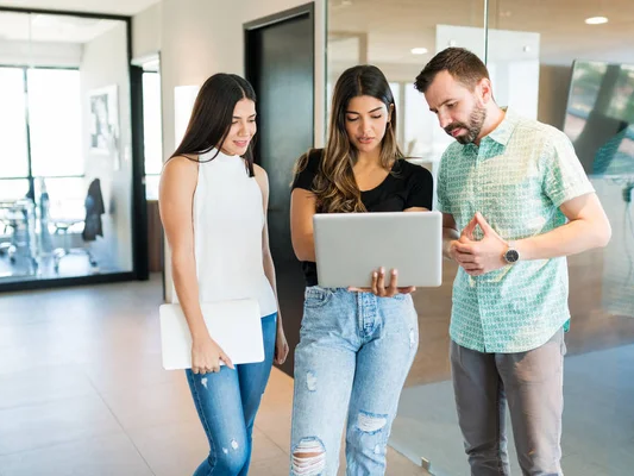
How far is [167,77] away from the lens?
6299 mm

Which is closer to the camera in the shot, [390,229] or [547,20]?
[390,229]

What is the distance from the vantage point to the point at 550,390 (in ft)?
6.20

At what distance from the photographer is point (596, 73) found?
6.95 feet

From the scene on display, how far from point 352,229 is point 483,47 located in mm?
1252

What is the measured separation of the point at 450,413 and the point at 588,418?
0.72 m

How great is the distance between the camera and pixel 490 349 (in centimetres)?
193

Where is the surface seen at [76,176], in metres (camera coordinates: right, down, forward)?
(-2.52, -0.64, 7.55)

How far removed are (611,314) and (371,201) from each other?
34.7 inches

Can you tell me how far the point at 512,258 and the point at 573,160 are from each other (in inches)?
12.3

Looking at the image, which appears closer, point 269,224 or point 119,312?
point 269,224

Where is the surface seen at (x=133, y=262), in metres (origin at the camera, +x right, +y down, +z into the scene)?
(-1.98, 0.26, 7.76)

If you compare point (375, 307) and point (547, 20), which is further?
point (547, 20)

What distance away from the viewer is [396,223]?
5.52 ft

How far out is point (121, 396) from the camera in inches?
160

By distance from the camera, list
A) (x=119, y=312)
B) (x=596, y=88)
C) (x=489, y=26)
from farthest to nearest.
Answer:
(x=119, y=312)
(x=489, y=26)
(x=596, y=88)

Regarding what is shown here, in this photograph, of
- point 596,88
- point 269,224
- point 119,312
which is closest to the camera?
point 596,88

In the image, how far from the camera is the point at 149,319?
5952 mm

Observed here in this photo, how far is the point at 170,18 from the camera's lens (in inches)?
241

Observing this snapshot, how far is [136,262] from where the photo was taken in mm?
7745

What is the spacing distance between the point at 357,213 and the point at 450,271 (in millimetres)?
1247

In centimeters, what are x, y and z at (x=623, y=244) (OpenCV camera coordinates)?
(91, 2, 213)

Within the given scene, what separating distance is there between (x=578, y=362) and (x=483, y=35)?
1.20 metres
